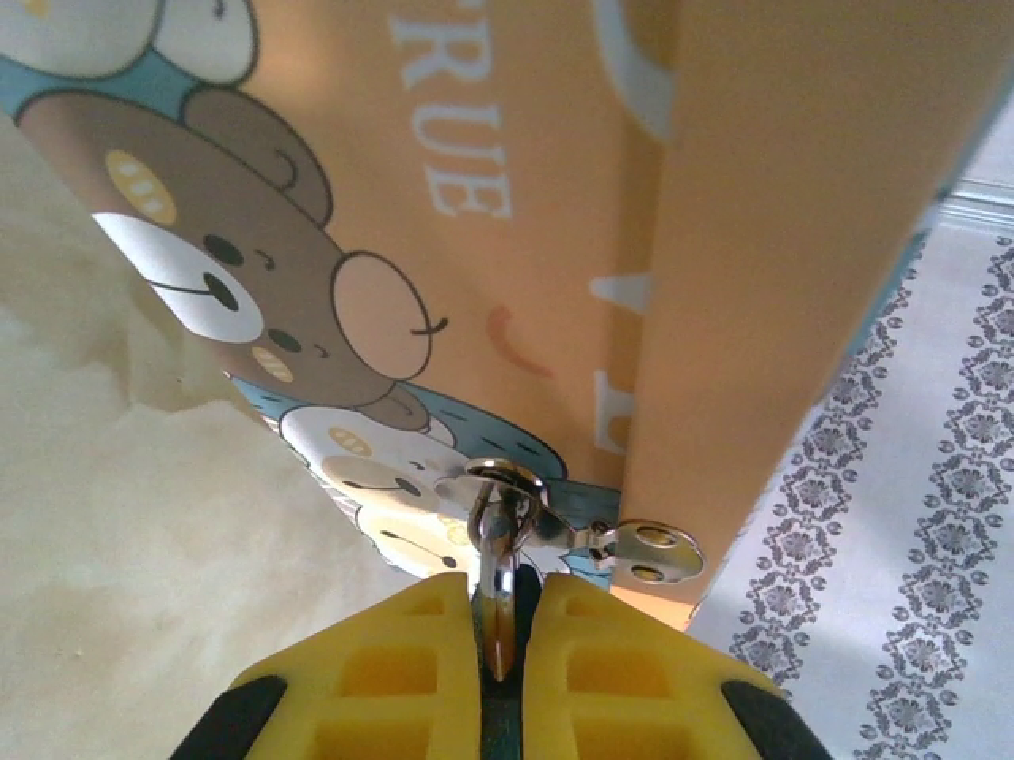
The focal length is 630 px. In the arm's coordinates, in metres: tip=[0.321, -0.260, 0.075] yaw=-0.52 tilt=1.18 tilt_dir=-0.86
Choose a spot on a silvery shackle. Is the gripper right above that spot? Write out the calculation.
Silvery shackle: at (504, 483)
Where the gripper would land: (198, 483)
Offset right in the image: about 0.004 m
Offset up in the image: about 0.027 m
Image right, in the arm's axes = (cos(yaw), sin(yaw)) = (cos(-0.52), sin(-0.52)) = (0.868, -0.497)
Image up, in the arm's axes = (-sin(yaw), cos(yaw)) = (0.497, 0.868)
Move = offset right * image right + offset up * image up = 0.004 * (0.868, -0.497) + 0.027 * (0.497, 0.868) = (0.017, 0.021) m
Target = tip + move = (0.321, -0.260) + (0.017, 0.021) = (0.338, -0.239) m
Length of the move = sqrt(0.017^2 + 0.021^2) = 0.027 m
Lined up (within 0.02 m)? 0.027 >= 0.02, so no
